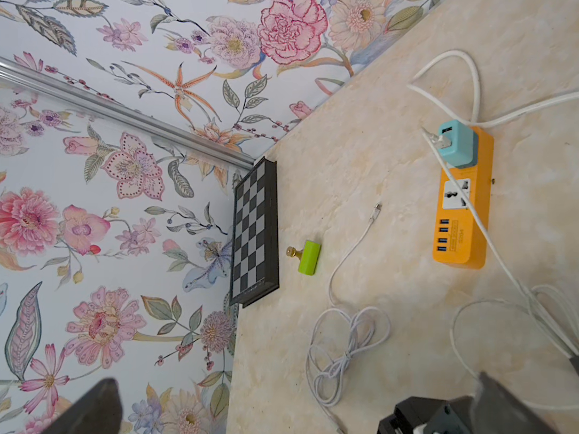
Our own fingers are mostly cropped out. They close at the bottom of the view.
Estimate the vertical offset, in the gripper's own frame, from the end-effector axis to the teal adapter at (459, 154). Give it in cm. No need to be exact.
down by 5 centimeters
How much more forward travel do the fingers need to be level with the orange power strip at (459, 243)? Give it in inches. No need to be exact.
about 11 inches
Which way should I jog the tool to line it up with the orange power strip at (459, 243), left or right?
right
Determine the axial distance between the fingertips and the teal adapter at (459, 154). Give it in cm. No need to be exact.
about 32 centimeters
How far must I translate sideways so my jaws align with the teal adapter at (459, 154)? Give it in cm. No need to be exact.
right by 18 centimeters
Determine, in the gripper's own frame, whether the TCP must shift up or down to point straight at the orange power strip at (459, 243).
down
